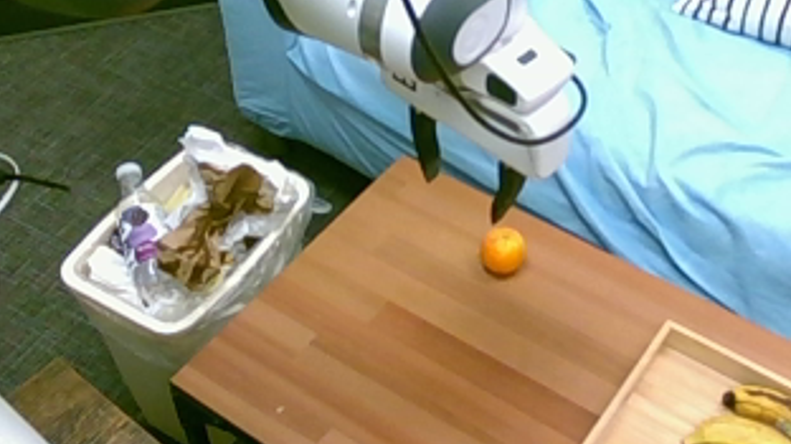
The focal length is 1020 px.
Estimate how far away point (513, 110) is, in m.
0.837
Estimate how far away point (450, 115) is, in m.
0.918
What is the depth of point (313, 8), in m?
0.750
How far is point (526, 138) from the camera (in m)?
0.859
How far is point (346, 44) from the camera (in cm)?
75.6
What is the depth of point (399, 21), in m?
0.712
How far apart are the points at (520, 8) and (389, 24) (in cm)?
15.0
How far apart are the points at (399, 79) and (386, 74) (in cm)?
1.7
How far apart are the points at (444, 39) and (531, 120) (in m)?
0.147
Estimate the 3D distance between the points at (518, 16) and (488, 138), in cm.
12.1
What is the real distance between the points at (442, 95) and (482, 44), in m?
0.160
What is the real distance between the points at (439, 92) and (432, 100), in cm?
1.6
